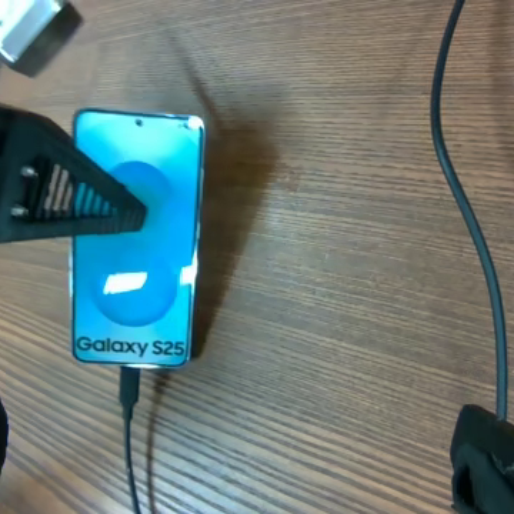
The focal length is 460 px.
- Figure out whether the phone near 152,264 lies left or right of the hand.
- Easy: left.
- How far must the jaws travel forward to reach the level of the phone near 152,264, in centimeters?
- Approximately 16.0 centimeters.
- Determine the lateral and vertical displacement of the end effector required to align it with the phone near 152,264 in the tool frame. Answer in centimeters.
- Shift 4.4 centimeters to the left and 4.0 centimeters down.
